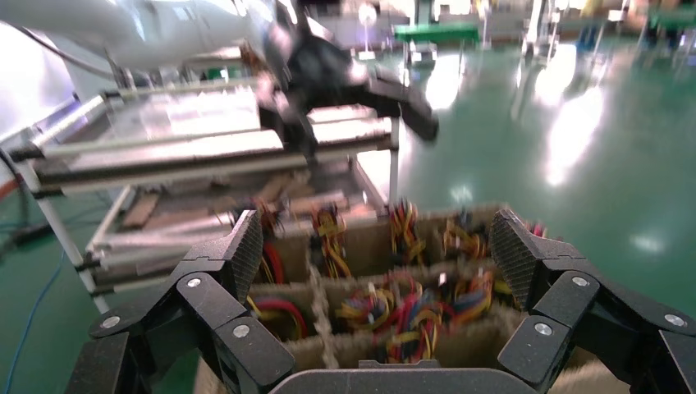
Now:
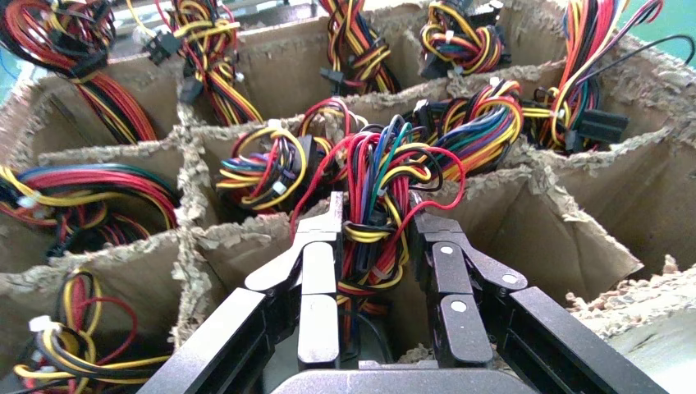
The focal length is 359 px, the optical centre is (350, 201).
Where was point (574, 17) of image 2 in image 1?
hidden
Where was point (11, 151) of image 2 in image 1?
hidden
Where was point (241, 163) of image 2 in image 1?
[355, 305]
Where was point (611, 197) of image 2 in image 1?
hidden
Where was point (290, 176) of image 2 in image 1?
[379, 314]
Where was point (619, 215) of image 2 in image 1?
hidden
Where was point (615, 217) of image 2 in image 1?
hidden
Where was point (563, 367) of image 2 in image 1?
on the gripper
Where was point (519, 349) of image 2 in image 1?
on the gripper
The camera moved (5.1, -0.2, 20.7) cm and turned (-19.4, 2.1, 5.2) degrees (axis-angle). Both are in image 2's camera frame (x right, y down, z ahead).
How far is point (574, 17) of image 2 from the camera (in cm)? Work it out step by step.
Match in image 1: hidden, so can't triangulate
Estimated depth: about 22.8 cm
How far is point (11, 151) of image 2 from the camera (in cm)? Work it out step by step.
Match in image 1: hidden, so can't triangulate
Estimated depth: about 20.5 cm
